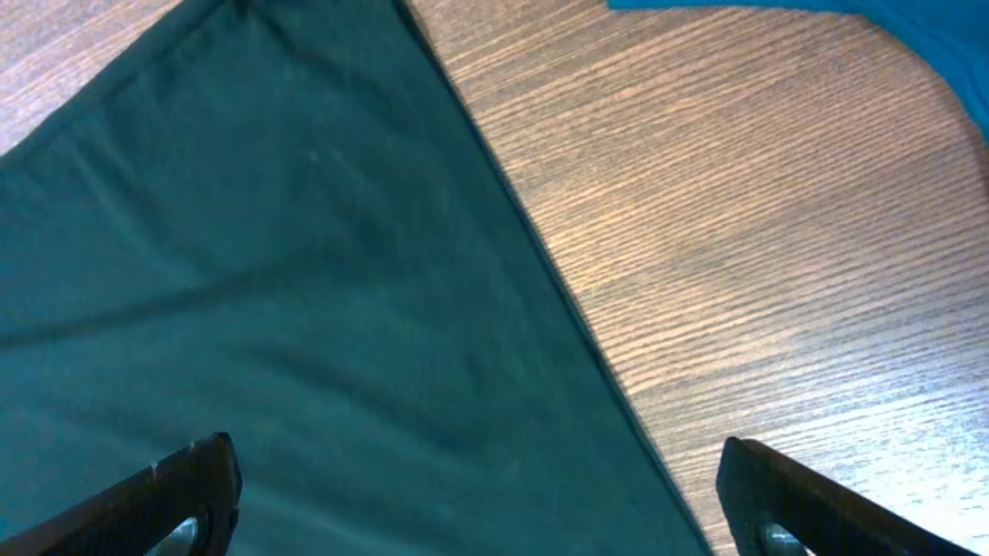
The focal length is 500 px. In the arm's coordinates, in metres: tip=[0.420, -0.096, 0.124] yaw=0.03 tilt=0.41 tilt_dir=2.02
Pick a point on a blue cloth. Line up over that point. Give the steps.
Blue cloth: pixel (943, 28)
Going straight down, the gripper lands at: (543, 337)
Error right in the picture ≈ 0.145 m
Error up in the picture ≈ 0.121 m
Picture right, in the arm's axes = (cos(yaw), sin(yaw)) = (cos(0.03), sin(0.03)) = (1.000, 0.030)
Picture up, in the arm's axes = (-sin(yaw), cos(yaw)) = (-0.030, 1.000)
Move = error right × picture right + error up × picture up = 0.145 × (1.000, 0.030) + 0.121 × (-0.030, 1.000) = (0.141, 0.125) m
New position = tip + move = (0.420, -0.096) + (0.141, 0.125) = (0.561, 0.029) m
Length of the move = √(0.141² + 0.125²) = 0.188 m
Already lined up (within 0.02 m)? 0.188 ≥ 0.02, so no
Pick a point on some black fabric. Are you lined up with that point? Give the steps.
Black fabric: pixel (283, 286)
Going straight down, the gripper lands at: (543, 337)
Error right in the picture ≈ -0.130 m
Error up in the picture ≈ 0.021 m
Picture right, in the arm's axes = (cos(yaw), sin(yaw)) = (cos(0.03), sin(0.03)) = (1.000, 0.030)
Picture up, in the arm's axes = (-sin(yaw), cos(yaw)) = (-0.030, 1.000)
Move = error right × picture right + error up × picture up = -0.130 × (1.000, 0.030) + 0.021 × (-0.030, 1.000) = (-0.131, 0.017) m
New position = tip + move = (0.420, -0.096) + (-0.131, 0.017) = (0.289, -0.079) m
Length of the move = √((-0.131)² + 0.017²) = 0.132 m
Lined up (within 0.02 m)? 0.132 ≥ 0.02, so no
